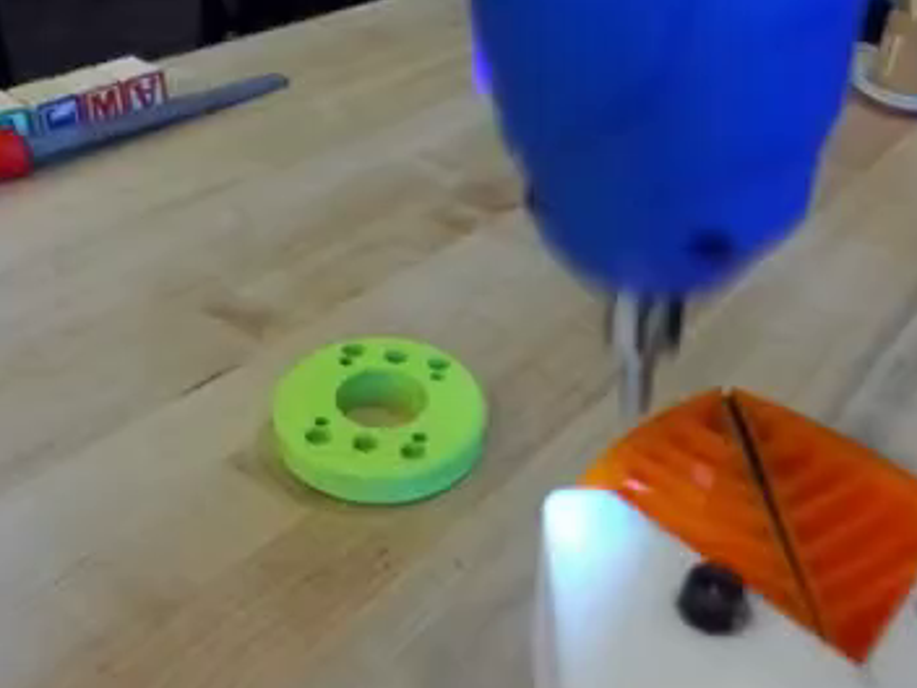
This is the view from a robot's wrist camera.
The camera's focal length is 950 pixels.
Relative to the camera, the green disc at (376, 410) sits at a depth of 16.4 in.
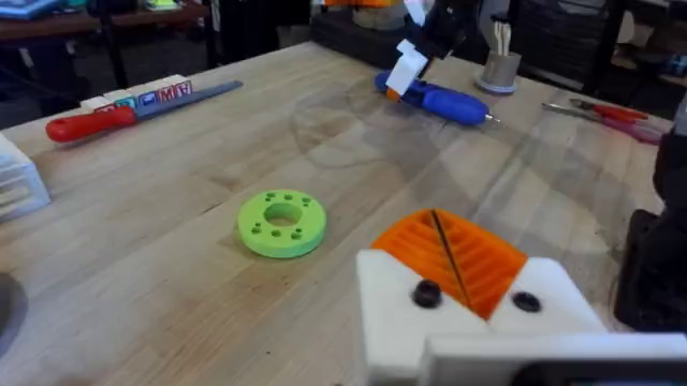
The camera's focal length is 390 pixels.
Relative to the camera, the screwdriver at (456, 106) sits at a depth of 24.6 in.
